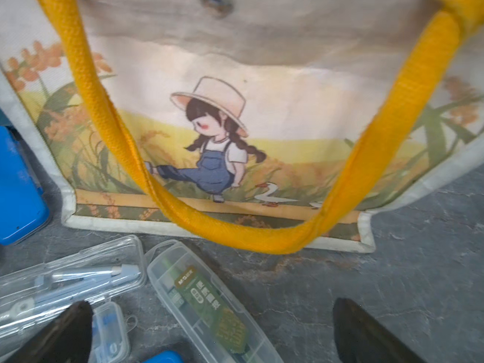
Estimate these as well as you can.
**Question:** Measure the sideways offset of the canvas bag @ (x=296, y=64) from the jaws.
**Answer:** Something like 1.6 inches right.

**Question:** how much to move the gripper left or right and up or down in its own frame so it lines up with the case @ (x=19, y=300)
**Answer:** Go 6.6 inches left and 4.0 inches down.

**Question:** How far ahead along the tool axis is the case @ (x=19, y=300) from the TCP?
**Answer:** That'd be 3.2 inches.

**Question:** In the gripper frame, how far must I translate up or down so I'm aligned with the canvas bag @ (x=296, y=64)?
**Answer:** Target offset 3.0 inches up.

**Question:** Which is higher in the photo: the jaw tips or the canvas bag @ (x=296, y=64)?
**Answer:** In the photo, the canvas bag @ (x=296, y=64) appears higher than the jaw tips.

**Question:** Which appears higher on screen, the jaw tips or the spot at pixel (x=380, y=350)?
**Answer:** The jaw tips are higher in the 2D image.

